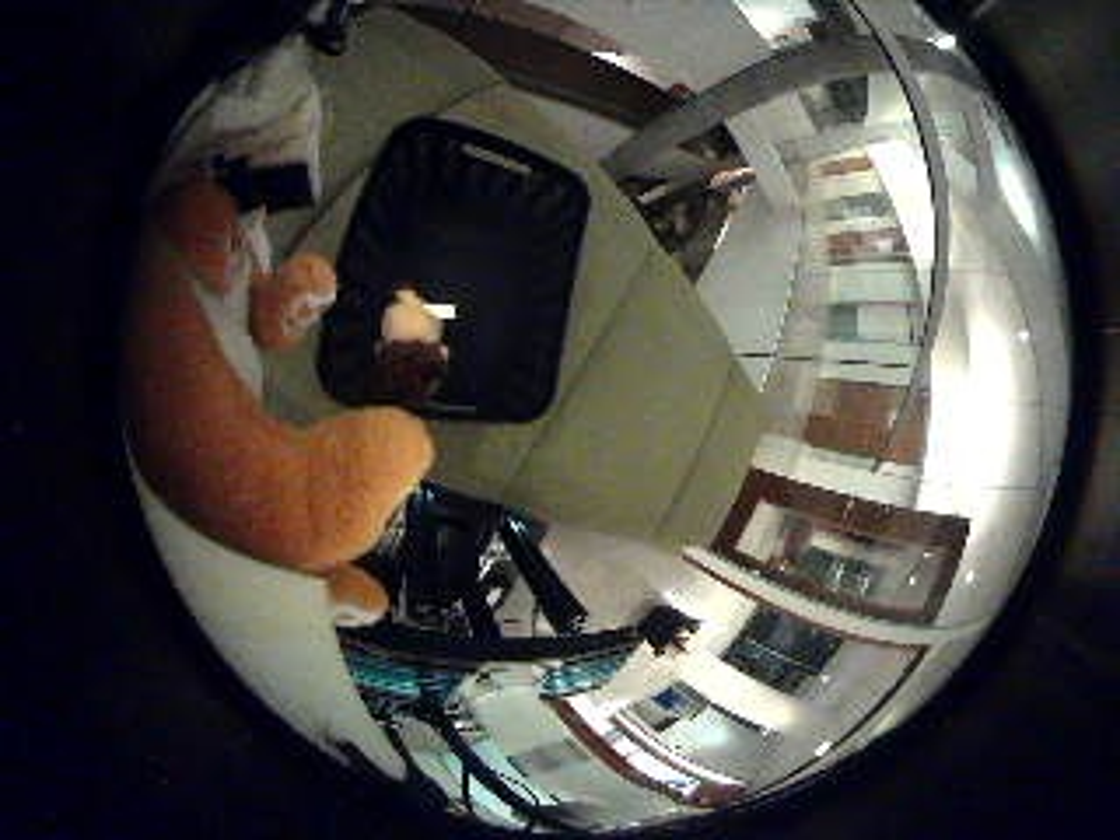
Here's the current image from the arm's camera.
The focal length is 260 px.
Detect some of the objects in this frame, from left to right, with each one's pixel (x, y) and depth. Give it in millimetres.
- small brown-haired doll: [411, 358], 272 mm
- black plastic basket: [477, 222], 405 mm

